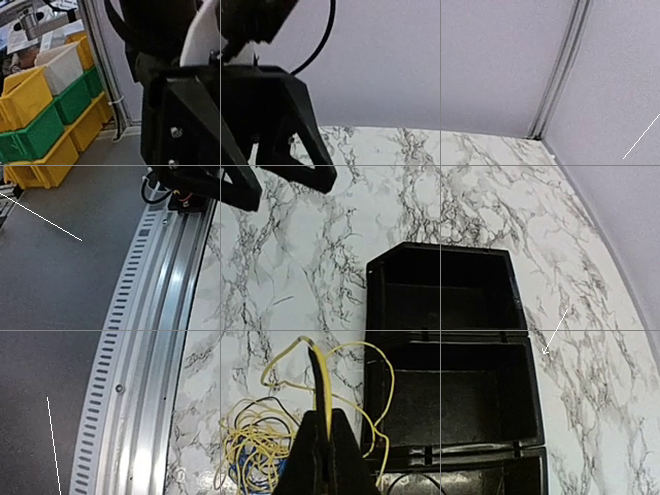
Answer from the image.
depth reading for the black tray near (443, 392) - 373 mm
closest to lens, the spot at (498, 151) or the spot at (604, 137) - The spot at (604, 137)
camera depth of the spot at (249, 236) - 522 mm
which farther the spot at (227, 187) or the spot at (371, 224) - The spot at (371, 224)
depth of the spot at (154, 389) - 372 mm
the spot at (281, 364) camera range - 398 mm
